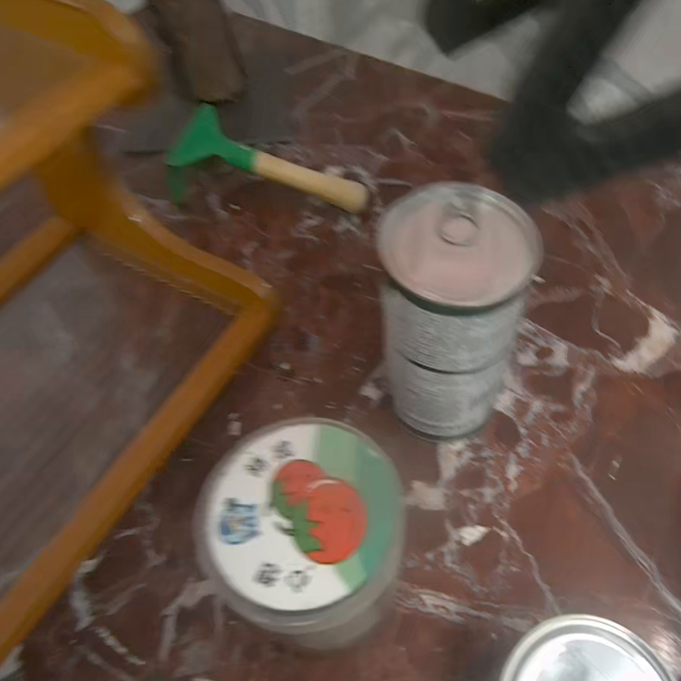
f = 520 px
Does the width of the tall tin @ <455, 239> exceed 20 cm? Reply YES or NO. NO
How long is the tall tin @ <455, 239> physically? 13.2 cm
